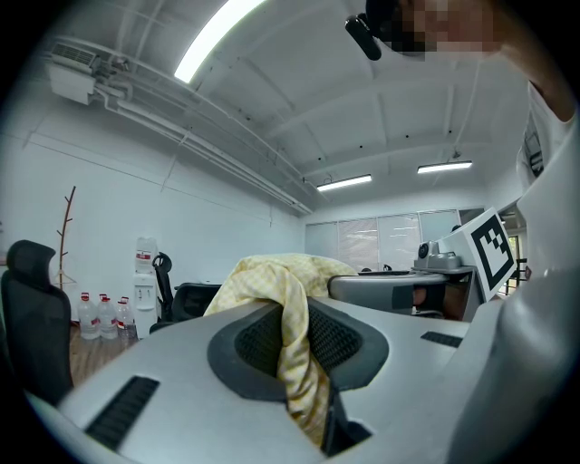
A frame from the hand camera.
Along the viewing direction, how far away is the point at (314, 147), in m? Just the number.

2.85

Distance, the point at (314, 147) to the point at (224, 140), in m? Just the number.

1.96

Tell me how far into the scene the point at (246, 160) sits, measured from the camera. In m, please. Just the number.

2.74

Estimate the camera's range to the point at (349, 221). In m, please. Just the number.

3.58

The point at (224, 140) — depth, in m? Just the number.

2.30

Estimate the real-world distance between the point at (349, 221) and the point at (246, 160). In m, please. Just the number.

3.02

